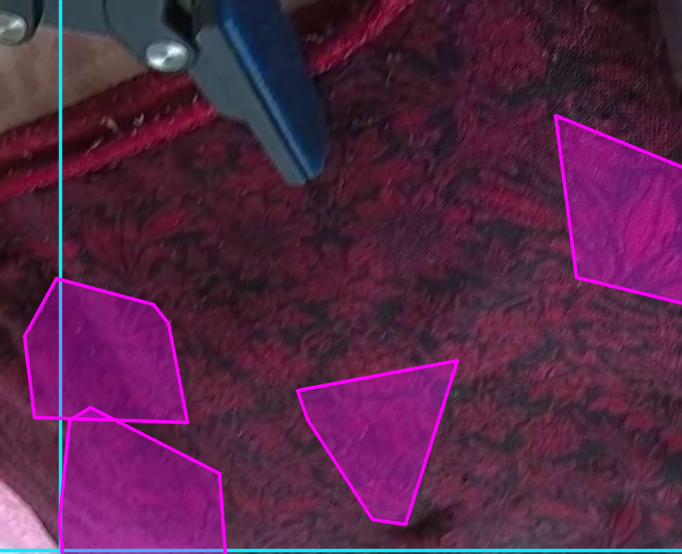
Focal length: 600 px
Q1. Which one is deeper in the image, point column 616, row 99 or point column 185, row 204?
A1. Looks like point column 185, row 204.

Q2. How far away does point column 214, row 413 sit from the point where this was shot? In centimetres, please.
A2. Roughly 19.4 cm from the viewpoint.

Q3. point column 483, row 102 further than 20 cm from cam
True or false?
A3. false

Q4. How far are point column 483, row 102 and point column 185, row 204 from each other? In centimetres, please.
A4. Just about 8.3 cm.

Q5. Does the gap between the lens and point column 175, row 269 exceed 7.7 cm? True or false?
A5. true

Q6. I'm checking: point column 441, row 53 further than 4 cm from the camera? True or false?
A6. true

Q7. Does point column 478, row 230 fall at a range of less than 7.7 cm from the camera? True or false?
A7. false

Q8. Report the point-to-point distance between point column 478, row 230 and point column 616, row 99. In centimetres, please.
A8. Close to 4.1 cm.

